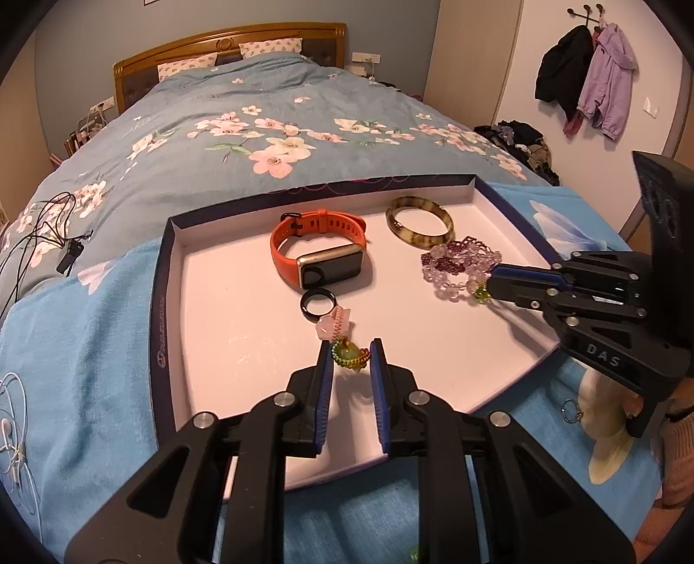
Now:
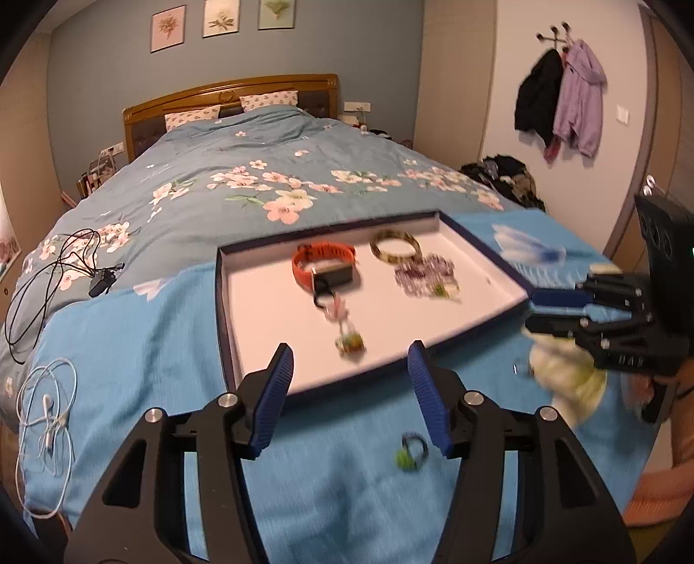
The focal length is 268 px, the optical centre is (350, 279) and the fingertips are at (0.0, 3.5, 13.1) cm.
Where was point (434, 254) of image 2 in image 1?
[473, 238]
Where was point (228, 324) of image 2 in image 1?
[173, 335]
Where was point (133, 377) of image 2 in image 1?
[72, 411]
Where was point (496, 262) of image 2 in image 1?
[544, 253]
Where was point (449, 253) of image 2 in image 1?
[489, 235]
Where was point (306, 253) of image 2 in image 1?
[293, 225]
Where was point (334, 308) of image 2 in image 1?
[333, 322]
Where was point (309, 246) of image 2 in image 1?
[298, 216]
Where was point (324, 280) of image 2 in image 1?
[318, 271]
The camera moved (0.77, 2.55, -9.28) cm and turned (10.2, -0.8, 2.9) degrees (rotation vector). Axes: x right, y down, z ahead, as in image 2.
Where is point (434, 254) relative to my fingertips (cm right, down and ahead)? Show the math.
In image 1: (473, 238)
Lens distortion: too large to triangulate
Depth by eye ≈ 31.3 cm
Right of the camera ≈ 10.2 cm
Down from the camera ≈ -3.0 cm
From the fingertips = (right, down, depth) - fingertips = (10.2, -3.0, 31.3) - (0.0, 3.5, 13.1) = (10.2, -6.5, 18.2) cm
Between the fingers? no
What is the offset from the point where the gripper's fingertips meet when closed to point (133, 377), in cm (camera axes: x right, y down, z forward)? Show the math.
In image 1: (72, 411)
Lens distortion: too large to triangulate
Depth by eye ≈ 15.9 cm
Right of the camera ≈ -18.4 cm
Down from the camera ≈ 8.3 cm
From the fingertips = (right, down, depth) - fingertips = (-18.4, 8.3, 15.9) - (0.0, 3.5, 13.1) = (-18.4, 4.8, 2.8) cm
Between the fingers? no
